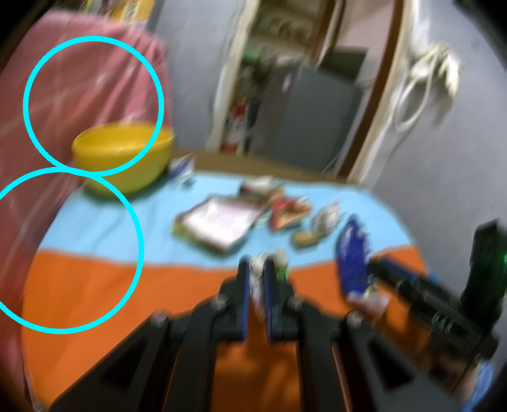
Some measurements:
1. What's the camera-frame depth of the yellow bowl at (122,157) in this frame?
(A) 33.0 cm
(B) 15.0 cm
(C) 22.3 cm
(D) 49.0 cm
(B) 15.0 cm
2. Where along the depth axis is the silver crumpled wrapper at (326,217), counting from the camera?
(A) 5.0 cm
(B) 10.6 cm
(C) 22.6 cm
(C) 22.6 cm
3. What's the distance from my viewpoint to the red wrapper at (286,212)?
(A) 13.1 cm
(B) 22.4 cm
(B) 22.4 cm
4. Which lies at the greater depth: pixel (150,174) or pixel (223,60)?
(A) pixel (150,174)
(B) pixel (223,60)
(B) pixel (223,60)
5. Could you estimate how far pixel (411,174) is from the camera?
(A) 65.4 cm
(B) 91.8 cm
(A) 65.4 cm
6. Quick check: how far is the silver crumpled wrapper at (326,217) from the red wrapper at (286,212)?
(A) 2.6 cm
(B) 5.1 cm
(B) 5.1 cm
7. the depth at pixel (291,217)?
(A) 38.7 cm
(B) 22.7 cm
(B) 22.7 cm
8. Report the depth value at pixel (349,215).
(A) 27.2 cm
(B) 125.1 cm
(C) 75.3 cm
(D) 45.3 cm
(A) 27.2 cm
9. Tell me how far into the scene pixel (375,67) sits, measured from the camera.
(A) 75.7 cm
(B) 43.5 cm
(A) 75.7 cm
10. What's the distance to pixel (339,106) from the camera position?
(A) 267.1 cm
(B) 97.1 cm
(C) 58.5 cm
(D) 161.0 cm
(B) 97.1 cm
